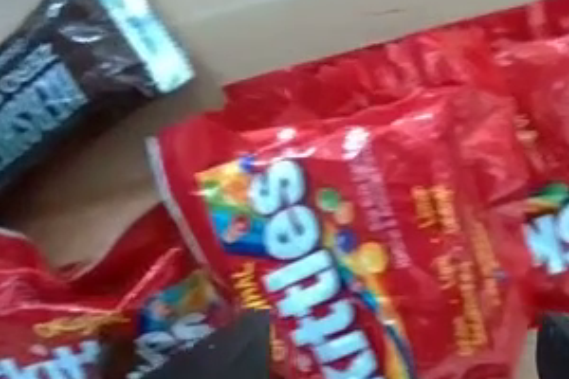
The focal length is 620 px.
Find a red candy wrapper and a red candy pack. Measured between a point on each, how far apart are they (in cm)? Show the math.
Red candy wrapper: at (38, 313), depth ≈ 13.3 cm
Red candy pack: at (348, 235), depth ≈ 11.4 cm
Gap in the image plane ≈ 6.9 cm
Depth gap = 13.3 - 11.4 = 1.9 cm
Straight-line distance = √(gap in the image plane² + depth gap²) = √(6.9² + 1.9²) = 7.2 cm
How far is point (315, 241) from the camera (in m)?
0.115
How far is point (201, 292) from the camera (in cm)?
13.3
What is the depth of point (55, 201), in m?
0.143
